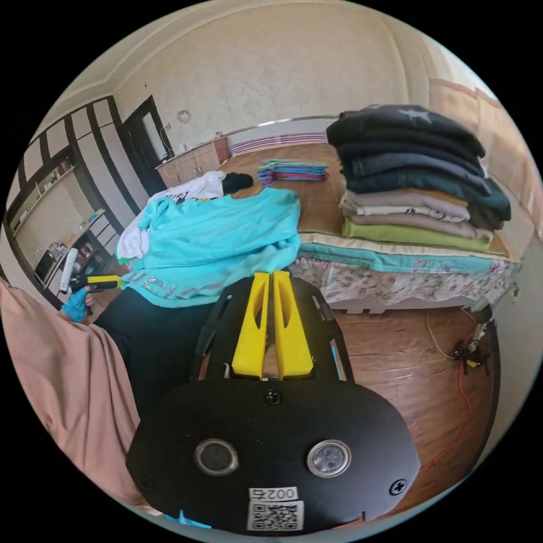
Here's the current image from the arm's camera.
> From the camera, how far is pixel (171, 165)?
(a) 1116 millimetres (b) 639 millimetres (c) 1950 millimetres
c
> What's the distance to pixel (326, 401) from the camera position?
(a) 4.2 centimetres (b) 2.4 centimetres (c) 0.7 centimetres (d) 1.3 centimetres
a
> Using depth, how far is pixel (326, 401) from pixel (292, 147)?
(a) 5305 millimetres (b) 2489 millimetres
b
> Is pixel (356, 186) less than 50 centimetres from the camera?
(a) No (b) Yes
b
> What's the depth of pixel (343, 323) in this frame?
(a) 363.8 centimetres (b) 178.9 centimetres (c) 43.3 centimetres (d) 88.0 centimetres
d
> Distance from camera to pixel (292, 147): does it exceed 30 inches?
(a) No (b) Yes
b
